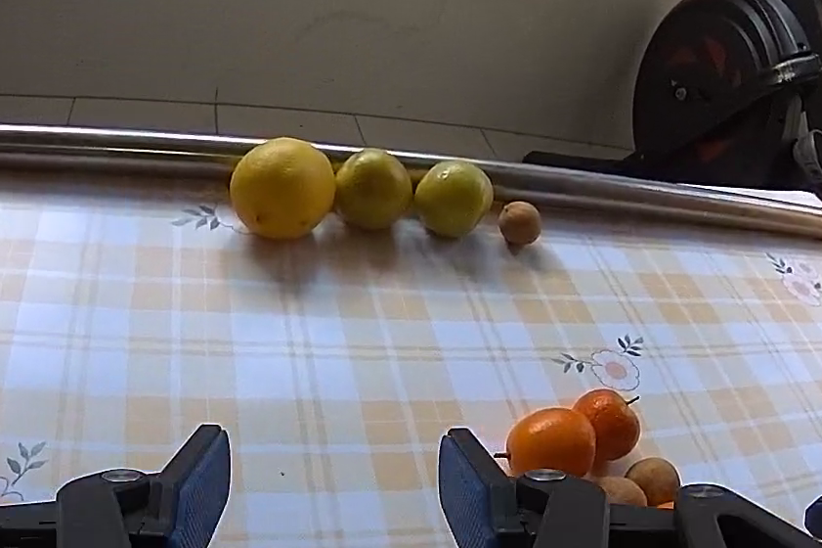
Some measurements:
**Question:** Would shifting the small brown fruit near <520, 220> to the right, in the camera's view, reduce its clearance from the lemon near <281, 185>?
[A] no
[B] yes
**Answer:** [A]

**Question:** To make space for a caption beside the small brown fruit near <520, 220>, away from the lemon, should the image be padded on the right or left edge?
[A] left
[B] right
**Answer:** [B]

